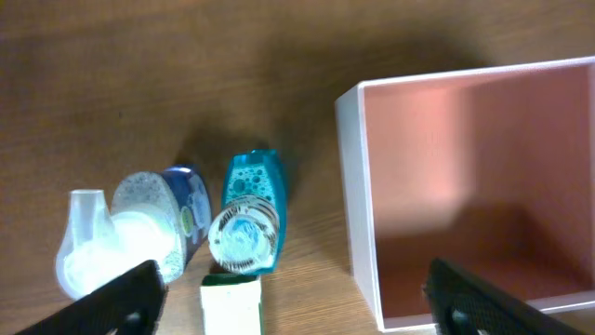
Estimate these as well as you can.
left or right from the jaws to the box @ (468, 152) - Right
fingertip approach distance the box @ (468, 152) - 220 mm
